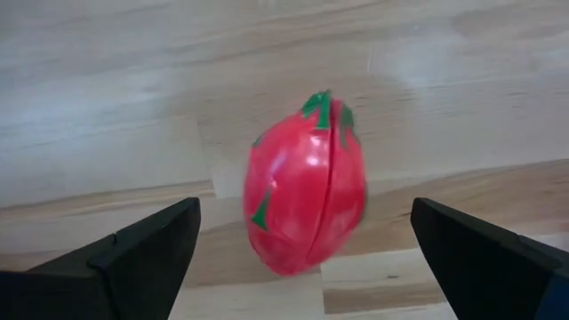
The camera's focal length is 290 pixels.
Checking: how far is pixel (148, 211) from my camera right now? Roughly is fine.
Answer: Roughly 0.15m from the viewpoint.
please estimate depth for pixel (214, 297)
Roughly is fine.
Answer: Maybe 0.17m.
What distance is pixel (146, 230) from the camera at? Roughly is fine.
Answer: I'd estimate 0.07m.
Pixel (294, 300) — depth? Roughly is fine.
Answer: It's about 0.17m away.
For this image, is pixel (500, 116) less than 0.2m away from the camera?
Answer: Yes
